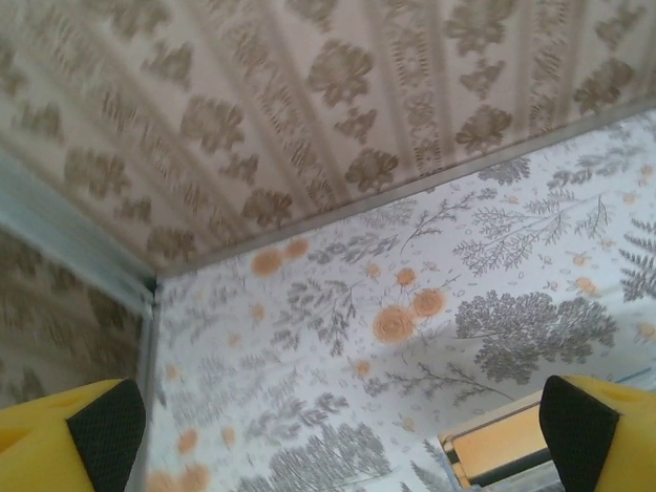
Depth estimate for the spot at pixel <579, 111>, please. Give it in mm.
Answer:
488 mm.
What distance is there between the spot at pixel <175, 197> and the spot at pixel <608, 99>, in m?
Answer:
0.530 m.
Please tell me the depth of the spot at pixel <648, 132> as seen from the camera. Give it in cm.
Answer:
44.0 cm.
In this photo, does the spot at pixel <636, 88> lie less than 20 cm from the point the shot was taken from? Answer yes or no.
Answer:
No.
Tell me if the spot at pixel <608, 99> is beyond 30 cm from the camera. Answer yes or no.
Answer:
Yes.
